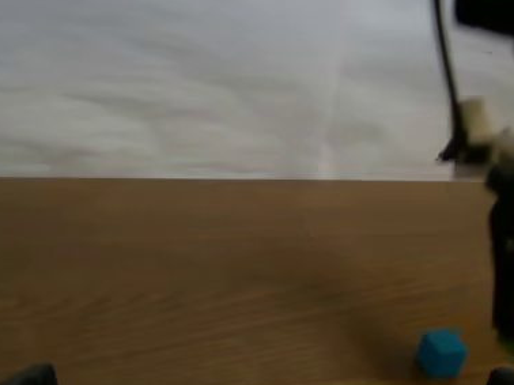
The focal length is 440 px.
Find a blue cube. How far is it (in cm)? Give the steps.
Position in the image: (442, 353)
Opposite edges: (418, 353), (467, 353)
Apparent size = 467 - 418 = 49 px
Physical size: about 3.6 cm
Depth = focal length * physical size / apparent size = 440 * 3.6 / 49 = 32.3 cm
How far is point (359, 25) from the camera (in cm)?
58.2
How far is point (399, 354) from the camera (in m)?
0.368
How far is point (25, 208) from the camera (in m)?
0.515
